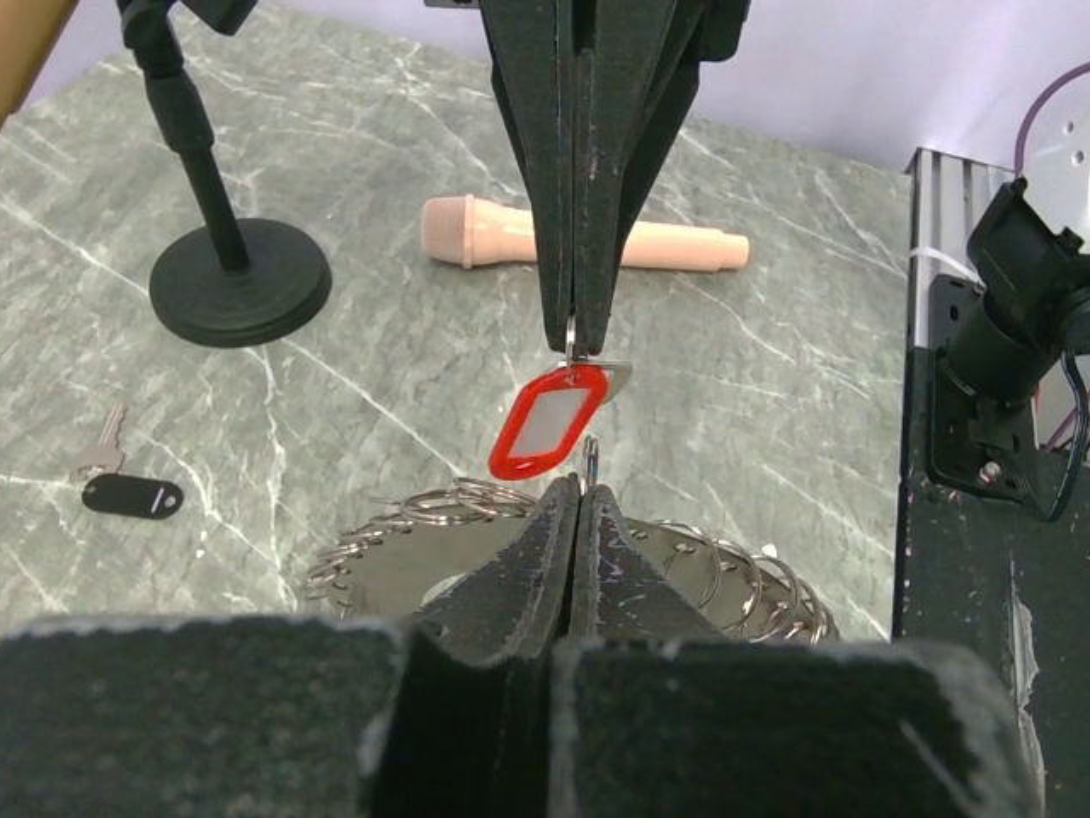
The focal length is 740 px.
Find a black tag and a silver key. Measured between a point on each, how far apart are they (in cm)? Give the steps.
Black tag: at (121, 495), depth ≈ 38.6 cm
Silver key: at (103, 455), depth ≈ 40.2 cm
Gap in the image plane ≈ 2.9 cm
Depth gap = 40.2 - 38.6 = 1.6 cm
Distance = sqrt(gap in the image plane^2 + depth gap^2) = sqrt(2.9^2 + 1.6^2) = 3.3 cm
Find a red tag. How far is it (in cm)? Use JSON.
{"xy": [559, 401], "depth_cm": 16.8}
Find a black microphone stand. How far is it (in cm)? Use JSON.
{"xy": [242, 271], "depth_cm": 47.5}
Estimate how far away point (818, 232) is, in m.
0.605
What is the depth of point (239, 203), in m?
0.538
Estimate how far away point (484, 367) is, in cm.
47.4
